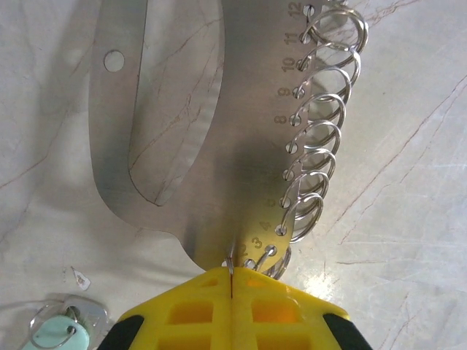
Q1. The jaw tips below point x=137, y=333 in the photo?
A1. no

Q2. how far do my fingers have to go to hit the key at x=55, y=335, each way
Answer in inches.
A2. left: 3.0 inches, down: 1.7 inches and forward: 0.4 inches

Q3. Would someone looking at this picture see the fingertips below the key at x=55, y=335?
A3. no

